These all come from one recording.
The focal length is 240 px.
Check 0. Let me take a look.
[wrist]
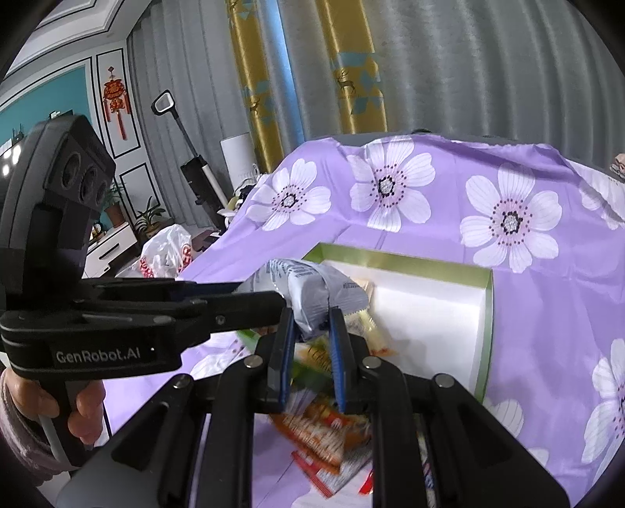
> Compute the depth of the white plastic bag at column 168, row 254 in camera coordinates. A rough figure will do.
78 cm.
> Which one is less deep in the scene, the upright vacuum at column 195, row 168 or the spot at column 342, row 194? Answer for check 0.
The spot at column 342, row 194.
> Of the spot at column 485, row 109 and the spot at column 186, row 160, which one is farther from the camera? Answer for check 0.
The spot at column 186, row 160.
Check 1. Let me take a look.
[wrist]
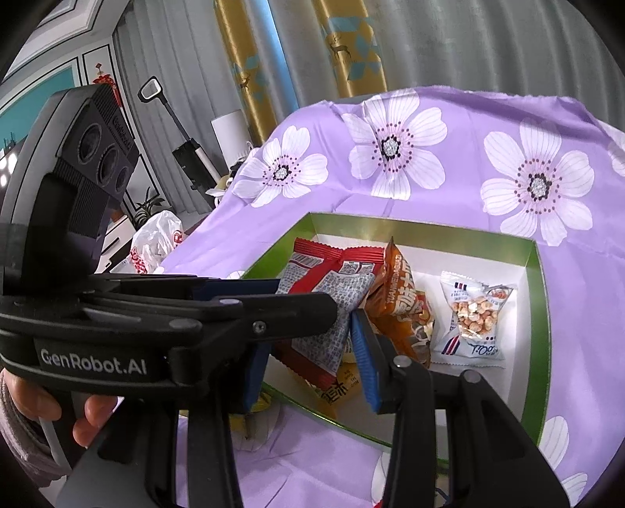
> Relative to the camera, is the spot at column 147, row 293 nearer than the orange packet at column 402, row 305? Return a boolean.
True
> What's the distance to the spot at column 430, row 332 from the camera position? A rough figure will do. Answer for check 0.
28 cm.
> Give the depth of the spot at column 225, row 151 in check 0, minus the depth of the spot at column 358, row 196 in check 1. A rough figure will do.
62 cm.
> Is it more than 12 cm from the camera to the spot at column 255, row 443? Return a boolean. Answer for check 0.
True
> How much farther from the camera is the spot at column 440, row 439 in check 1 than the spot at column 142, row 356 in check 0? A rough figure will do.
7 cm.
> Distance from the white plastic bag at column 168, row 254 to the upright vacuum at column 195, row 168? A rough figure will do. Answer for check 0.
67 cm.
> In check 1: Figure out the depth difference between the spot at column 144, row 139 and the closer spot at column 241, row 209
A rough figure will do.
114 cm.
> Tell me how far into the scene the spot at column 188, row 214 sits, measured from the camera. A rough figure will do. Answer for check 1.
197 cm.
